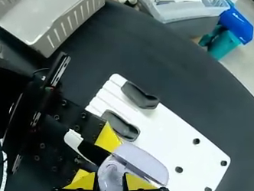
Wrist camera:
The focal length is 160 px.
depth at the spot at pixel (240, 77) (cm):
125
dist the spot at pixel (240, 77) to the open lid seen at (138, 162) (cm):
158
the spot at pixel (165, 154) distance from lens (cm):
26
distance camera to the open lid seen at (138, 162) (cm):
10
